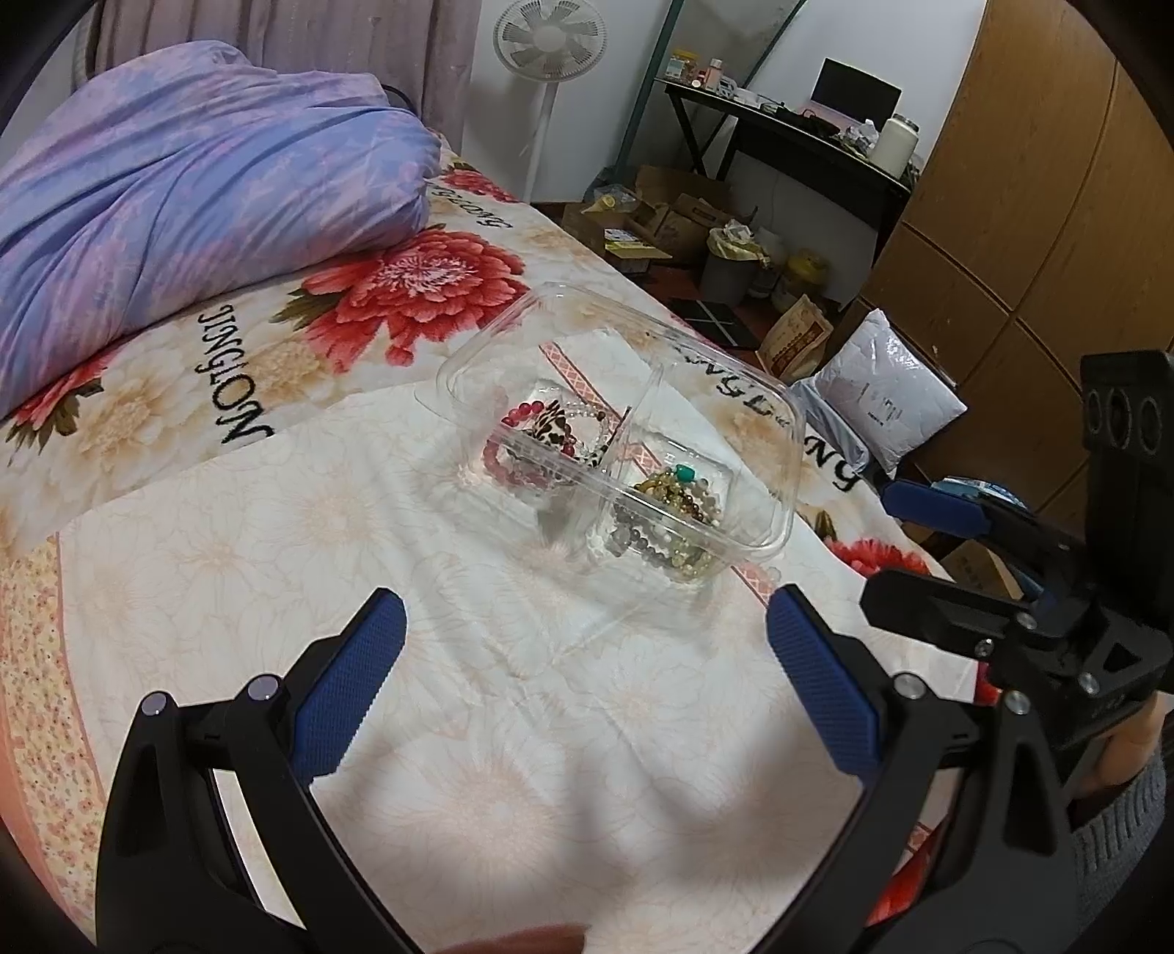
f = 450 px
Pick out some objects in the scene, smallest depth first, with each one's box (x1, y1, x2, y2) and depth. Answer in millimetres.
clear plastic container: [418, 285, 805, 587], 337 mm
white plastic package: [813, 310, 966, 476], 966 mm
black desk: [657, 79, 911, 261], 1201 mm
brown paper bag: [757, 296, 832, 385], 1208 mm
trash bin: [700, 222, 770, 307], 1354 mm
cardboard box: [562, 203, 672, 275], 1376 mm
cardboard box: [635, 166, 739, 266], 1401 mm

